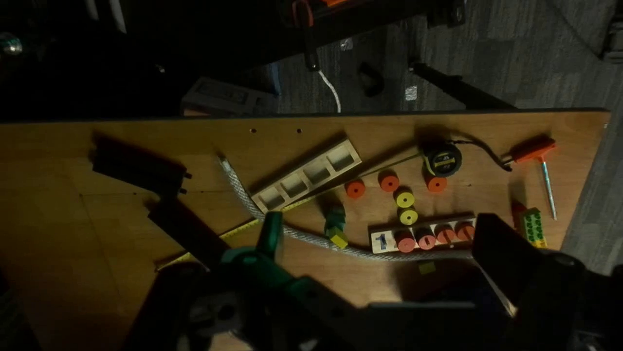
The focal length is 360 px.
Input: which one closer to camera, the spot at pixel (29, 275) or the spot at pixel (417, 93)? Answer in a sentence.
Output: The spot at pixel (29, 275) is the nearer one.
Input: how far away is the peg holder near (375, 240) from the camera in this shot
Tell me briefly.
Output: About 29.1 inches from the camera.
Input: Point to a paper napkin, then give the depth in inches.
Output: I don't see any paper napkin in this image.
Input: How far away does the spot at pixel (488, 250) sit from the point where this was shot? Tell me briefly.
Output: Roughly 5.8 inches from the viewpoint.
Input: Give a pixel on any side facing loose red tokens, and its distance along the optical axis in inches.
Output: (355, 188), 27.0 inches
